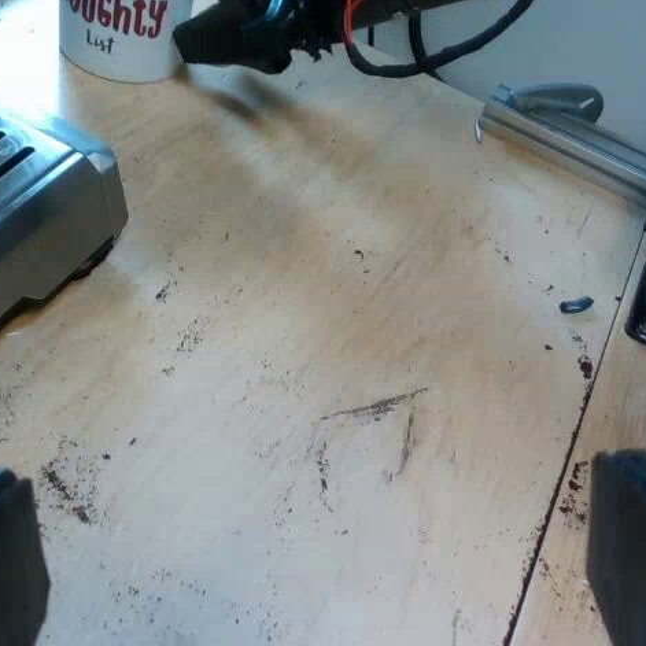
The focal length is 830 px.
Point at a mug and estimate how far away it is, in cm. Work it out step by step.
Position in the image: (122, 37)
Edge pixels: (59, 35), (172, 35)
Size in the image = 172 - 59 = 113 px
Actual size ≈ 6.9 cm
Distance = focal length × actual size / size in the image = 830 × 6.9 / 113 = 50.7 cm
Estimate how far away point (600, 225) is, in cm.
55.0
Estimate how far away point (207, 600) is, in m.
0.317
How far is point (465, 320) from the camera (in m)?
0.456
